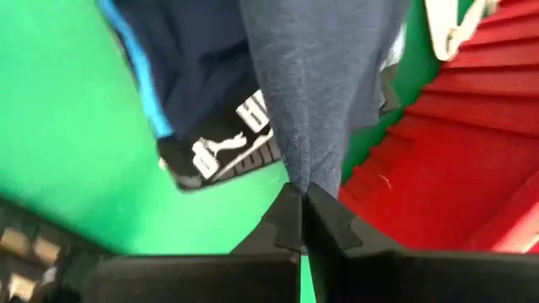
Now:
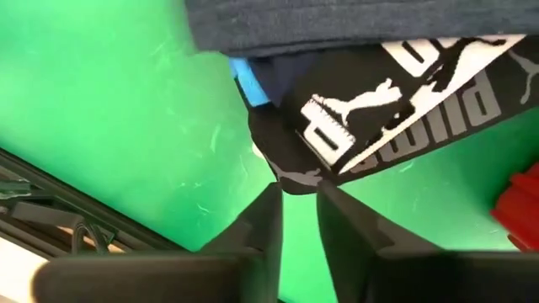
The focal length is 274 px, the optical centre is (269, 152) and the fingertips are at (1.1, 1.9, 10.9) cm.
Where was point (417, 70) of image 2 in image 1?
[257, 128]
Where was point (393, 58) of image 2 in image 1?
[243, 120]
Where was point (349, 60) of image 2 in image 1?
[220, 118]
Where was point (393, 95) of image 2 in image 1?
[242, 142]
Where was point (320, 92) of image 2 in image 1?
[204, 135]
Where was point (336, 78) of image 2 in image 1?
[213, 128]
